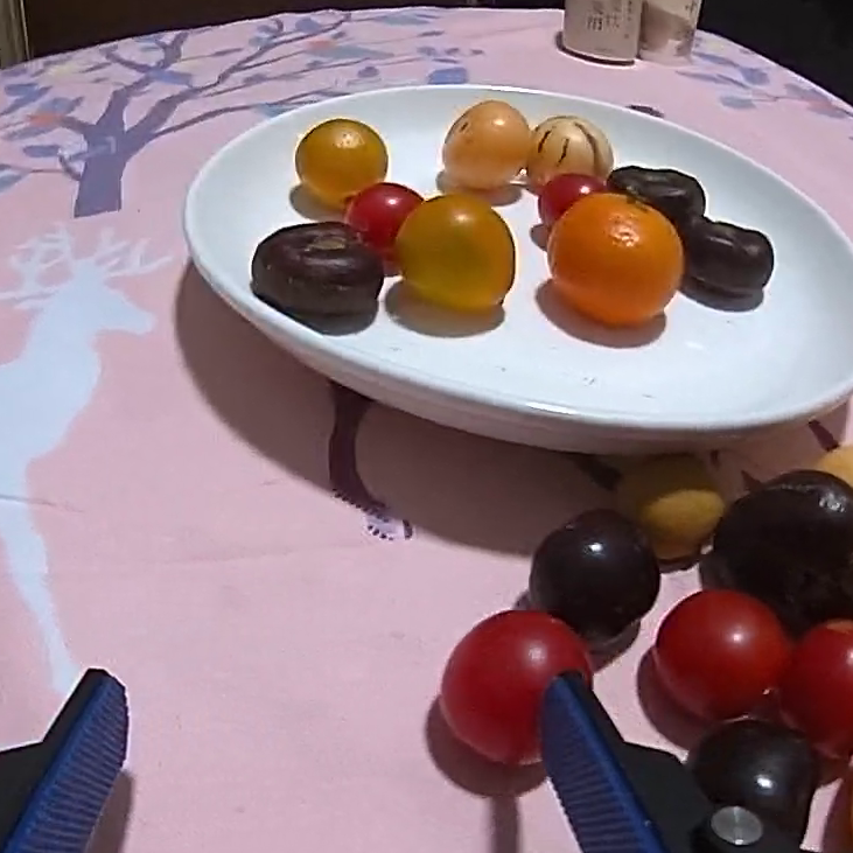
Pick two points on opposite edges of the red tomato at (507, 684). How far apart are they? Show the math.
Real span ~ 2.9 cm
Opposite edges: (468, 746), (552, 617)
Span in pixels = sqrt((552 - 468)**2 + (746 - 617)**2) = 154 px
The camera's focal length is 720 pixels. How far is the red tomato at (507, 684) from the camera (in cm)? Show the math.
Distance from the camera = focal length * real span / span in pixels = 720 * 2.9 / 154 = 13.6 cm
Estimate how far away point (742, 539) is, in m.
0.149
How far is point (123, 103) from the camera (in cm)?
41.0
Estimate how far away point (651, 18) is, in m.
0.464
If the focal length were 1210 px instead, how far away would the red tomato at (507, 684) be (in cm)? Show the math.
Distance from the camera = focal length * real span / span in pixels = 1210 * 2.9 / 154 = 22.8 cm
